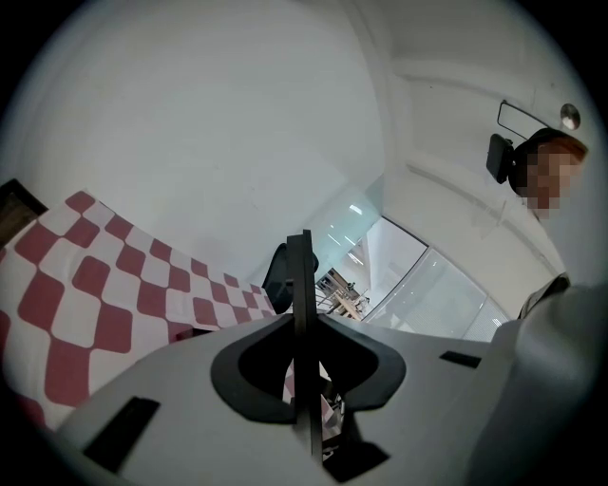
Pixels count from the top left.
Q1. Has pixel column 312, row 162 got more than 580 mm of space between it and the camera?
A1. yep

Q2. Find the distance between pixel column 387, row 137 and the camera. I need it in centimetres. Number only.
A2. 142.7

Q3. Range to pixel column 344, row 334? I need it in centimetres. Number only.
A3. 7.4

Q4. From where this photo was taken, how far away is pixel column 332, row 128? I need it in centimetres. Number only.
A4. 93.2

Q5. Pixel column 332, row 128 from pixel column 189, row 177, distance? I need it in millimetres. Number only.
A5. 1060

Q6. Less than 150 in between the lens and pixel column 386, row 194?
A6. yep

